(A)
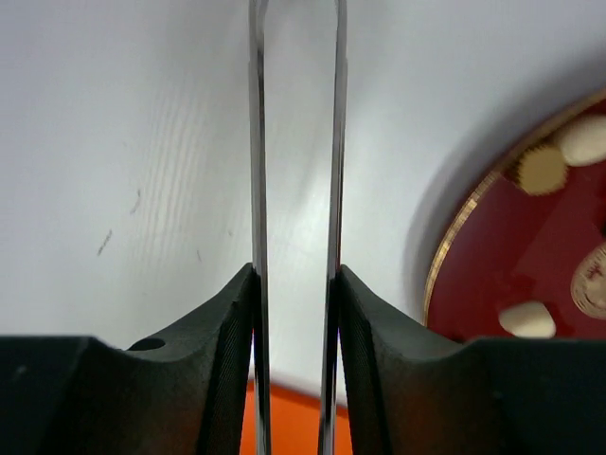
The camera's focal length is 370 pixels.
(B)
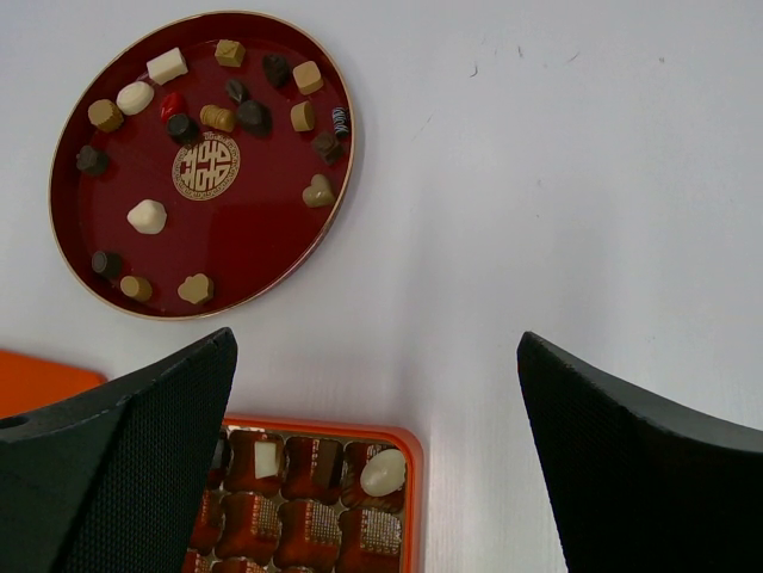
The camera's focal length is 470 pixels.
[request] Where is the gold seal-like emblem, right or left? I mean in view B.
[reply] Left.
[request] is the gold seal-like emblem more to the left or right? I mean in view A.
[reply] Right.
